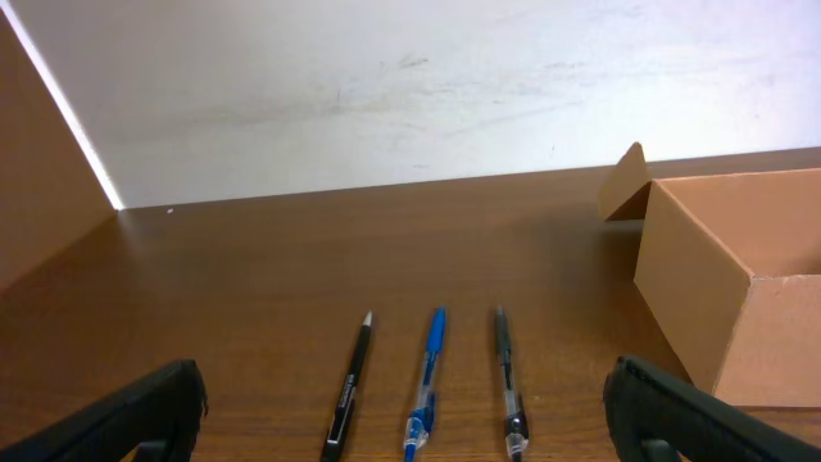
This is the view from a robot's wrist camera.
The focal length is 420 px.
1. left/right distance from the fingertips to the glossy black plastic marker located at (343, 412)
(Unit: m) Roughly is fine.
Probably 0.05 metres left.
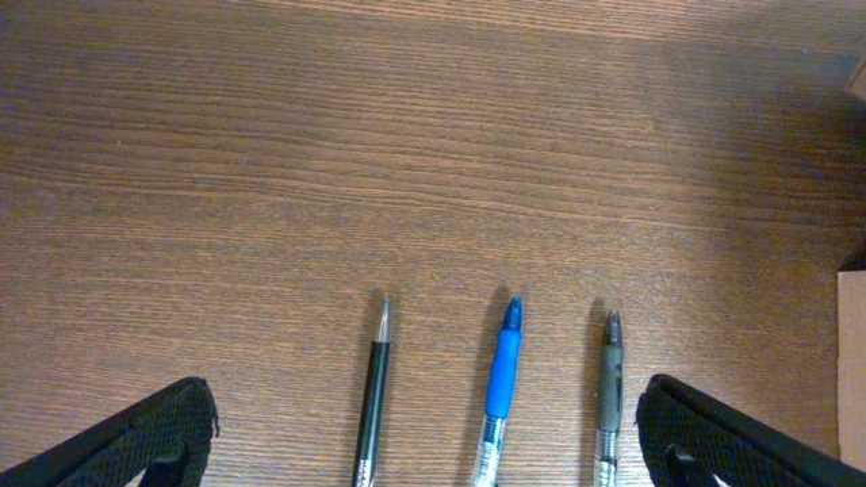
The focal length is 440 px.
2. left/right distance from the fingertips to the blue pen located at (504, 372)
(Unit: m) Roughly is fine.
Probably 0.03 metres right.
